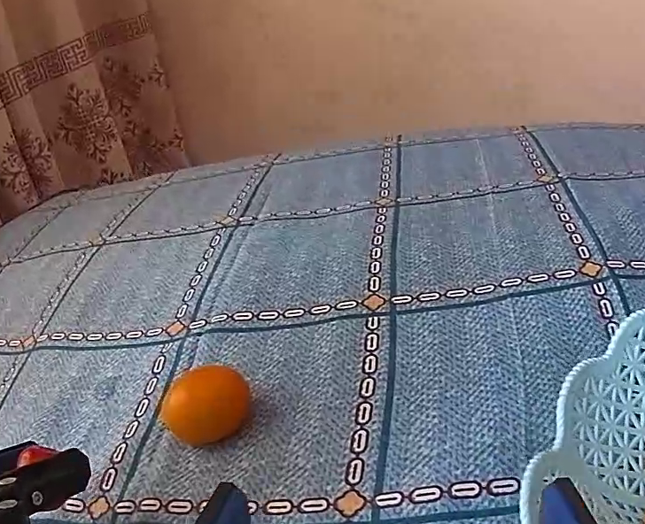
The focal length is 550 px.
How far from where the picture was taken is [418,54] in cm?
106.0

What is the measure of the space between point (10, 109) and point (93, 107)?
0.167m

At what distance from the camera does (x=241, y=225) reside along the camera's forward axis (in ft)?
1.396

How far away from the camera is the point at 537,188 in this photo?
0.382 metres

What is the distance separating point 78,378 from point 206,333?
0.090 meters

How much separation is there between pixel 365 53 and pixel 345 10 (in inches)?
4.07

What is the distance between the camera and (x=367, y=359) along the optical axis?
272 millimetres

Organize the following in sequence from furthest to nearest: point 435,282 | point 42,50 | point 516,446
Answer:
point 42,50 → point 435,282 → point 516,446

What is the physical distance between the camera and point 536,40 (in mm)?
994

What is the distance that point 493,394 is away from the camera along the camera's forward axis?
9.16 inches

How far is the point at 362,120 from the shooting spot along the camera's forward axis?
1.159m

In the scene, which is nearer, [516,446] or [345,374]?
[516,446]

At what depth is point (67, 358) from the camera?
12.91 inches

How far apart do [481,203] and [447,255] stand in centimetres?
7.2

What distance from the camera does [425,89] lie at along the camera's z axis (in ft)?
3.599

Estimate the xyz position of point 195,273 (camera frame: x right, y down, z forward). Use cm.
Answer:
(-9.0, 0.6, 38.0)

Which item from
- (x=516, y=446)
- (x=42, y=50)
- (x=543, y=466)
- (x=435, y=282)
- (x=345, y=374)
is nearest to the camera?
(x=543, y=466)

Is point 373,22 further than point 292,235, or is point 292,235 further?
point 373,22

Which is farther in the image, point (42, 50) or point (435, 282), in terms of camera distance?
point (42, 50)

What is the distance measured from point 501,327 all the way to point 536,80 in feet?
3.097

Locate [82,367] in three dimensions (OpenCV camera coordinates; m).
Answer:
(-0.154, 0.061, 0.319)

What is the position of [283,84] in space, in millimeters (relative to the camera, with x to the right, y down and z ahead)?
(-90, -387, 1141)

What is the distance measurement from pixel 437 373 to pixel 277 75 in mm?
1005
